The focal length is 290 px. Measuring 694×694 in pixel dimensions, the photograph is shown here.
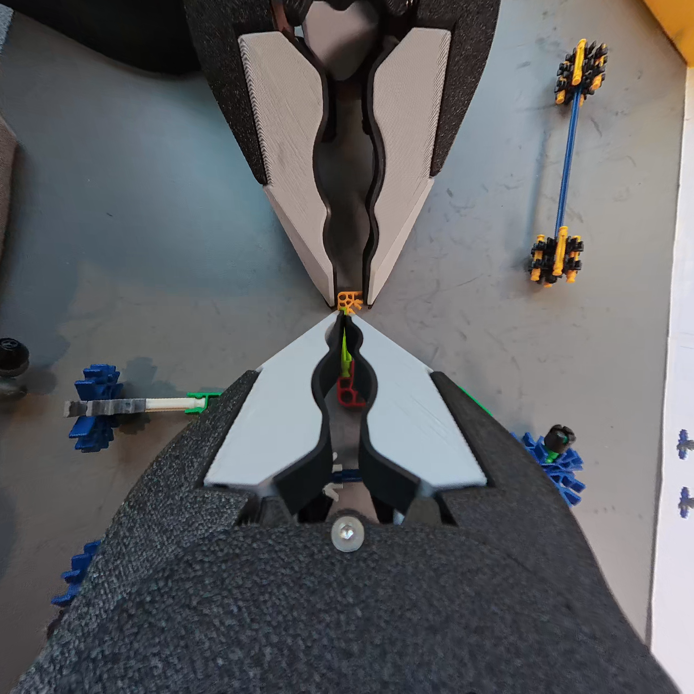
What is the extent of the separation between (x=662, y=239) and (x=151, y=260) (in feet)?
0.968

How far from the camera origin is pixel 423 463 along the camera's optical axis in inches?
2.68

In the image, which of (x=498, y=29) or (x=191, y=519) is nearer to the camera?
(x=191, y=519)

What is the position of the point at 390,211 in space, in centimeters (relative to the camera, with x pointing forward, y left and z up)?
(12.1, -1.8, 5.6)

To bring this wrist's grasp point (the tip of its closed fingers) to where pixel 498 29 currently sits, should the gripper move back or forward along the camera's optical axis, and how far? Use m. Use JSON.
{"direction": "forward", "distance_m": 0.029}

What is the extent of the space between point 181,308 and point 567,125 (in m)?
0.252

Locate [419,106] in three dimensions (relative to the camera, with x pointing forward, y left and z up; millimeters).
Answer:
(102, -25, 84)

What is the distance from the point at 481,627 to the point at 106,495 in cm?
17.7

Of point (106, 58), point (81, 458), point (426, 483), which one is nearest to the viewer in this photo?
point (426, 483)

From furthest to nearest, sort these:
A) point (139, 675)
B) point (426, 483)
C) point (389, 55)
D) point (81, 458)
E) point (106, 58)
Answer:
point (106, 58), point (81, 458), point (389, 55), point (426, 483), point (139, 675)

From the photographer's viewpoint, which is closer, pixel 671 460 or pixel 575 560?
pixel 575 560

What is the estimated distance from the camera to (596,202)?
0.572ft

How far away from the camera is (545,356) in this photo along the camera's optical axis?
164mm

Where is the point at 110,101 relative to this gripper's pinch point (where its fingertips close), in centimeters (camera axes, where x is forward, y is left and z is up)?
(1.2, 13.3, 12.4)

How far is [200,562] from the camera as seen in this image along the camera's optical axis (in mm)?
48

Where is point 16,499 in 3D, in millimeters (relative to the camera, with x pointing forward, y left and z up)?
(143, 162, -75)

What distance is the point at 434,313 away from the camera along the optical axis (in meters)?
0.163

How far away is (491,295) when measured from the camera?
0.544 feet

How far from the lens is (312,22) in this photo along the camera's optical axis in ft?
0.328

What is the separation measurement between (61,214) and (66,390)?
0.095 meters

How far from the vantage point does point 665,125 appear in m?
0.181

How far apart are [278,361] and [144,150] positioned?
15.8 centimetres

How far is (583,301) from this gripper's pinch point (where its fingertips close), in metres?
0.138

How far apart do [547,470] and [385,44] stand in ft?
0.614

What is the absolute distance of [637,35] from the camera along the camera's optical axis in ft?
0.610

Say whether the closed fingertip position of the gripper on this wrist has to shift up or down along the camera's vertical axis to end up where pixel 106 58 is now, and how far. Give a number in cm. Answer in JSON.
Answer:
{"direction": "up", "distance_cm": 15.1}

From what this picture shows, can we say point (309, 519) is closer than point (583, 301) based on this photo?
Yes
